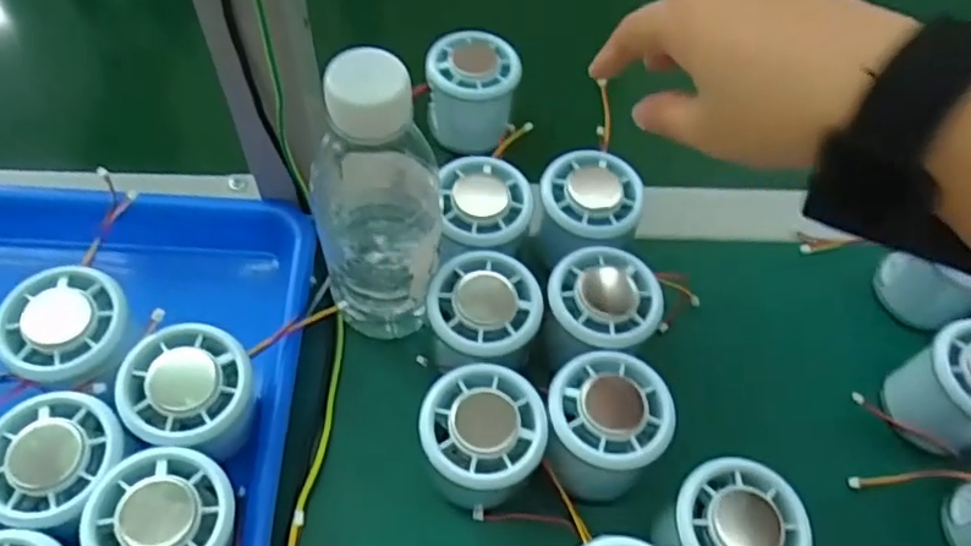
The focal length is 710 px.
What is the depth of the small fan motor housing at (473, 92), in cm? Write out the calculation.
Endpoints: (473, 30), (473, 154)
True size ≈ 8.1 cm
Size in the image = 154 − 30 = 124 px
Distance from the camera = focal length × true size / size in the image = 710 × 8.1 / 124 = 46.4 cm
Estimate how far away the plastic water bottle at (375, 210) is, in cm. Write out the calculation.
Endpoints: (375, 48), (375, 339)
True size ≈ 13.8 cm
Size in the image = 339 − 48 = 291 px
Distance from the camera = focal length × true size / size in the image = 710 × 13.8 / 291 = 33.7 cm
